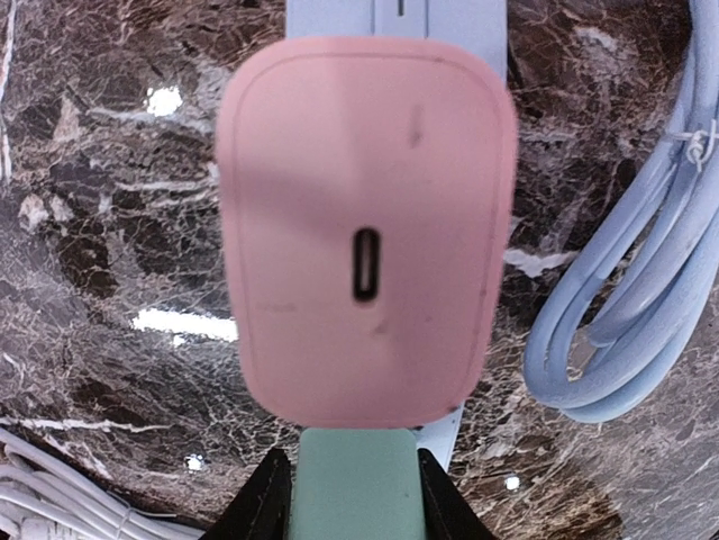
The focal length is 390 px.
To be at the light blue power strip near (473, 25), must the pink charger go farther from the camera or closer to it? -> farther
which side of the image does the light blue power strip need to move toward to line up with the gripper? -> left
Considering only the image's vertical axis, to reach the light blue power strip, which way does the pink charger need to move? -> up
